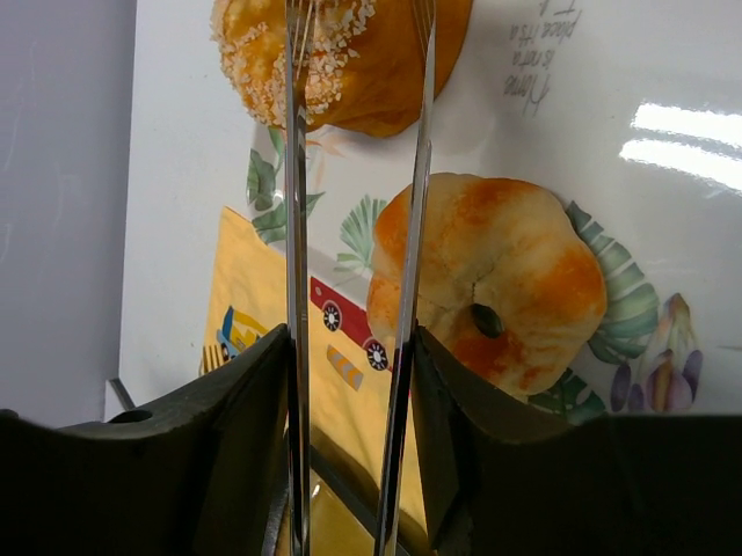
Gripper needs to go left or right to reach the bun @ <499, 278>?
right
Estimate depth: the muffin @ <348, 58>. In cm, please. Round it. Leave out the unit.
20
